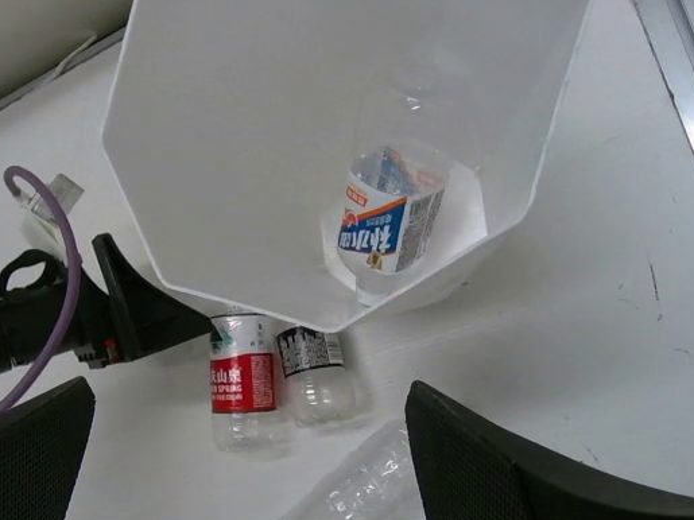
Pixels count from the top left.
Input: Would the red-white label located at (240, 363) need to move right or left in this photo to end up aligned with the gripper?
Output: right
Input: For reaching the red-white label located at (240, 363), does the white bin located at (229, 134) go up or down in the picture?
Output: down
Input: So if the arm pushes the gripper 40cm forward, do the fingertips end up past the red-white label located at (240, 363) or not? Write 1 for yes and 0 for no.
Output: 1
Input: From the camera's view, is the white bin located at (229, 134) positioned to the right of the gripper? Write 1 for yes and 0 for no.
Output: 0
